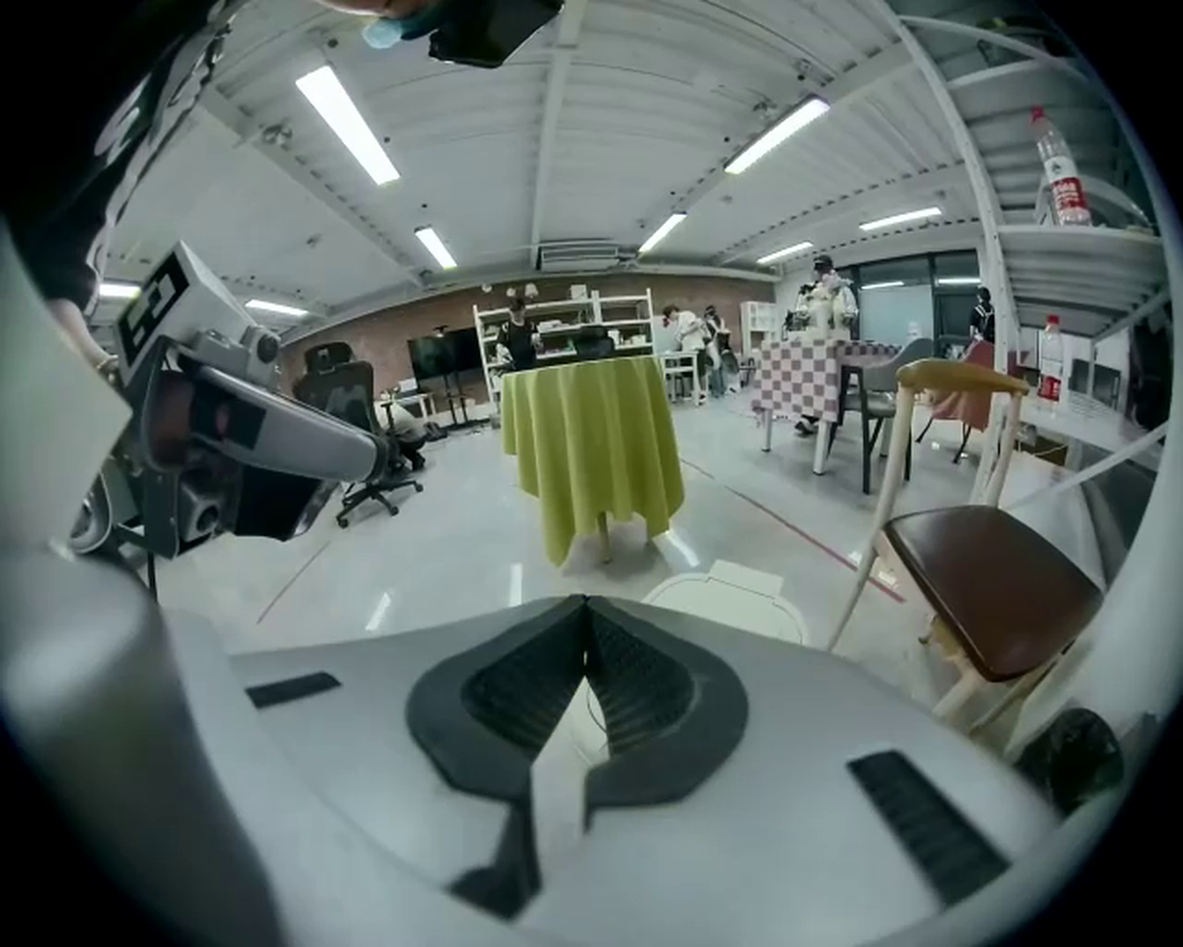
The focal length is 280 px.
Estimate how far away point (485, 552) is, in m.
1.20
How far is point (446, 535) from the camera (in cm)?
136.2
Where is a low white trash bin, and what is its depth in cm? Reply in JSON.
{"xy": [731, 602], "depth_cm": 32.8}
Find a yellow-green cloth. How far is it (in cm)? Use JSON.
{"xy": [594, 444], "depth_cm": 85.5}
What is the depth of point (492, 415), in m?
4.83
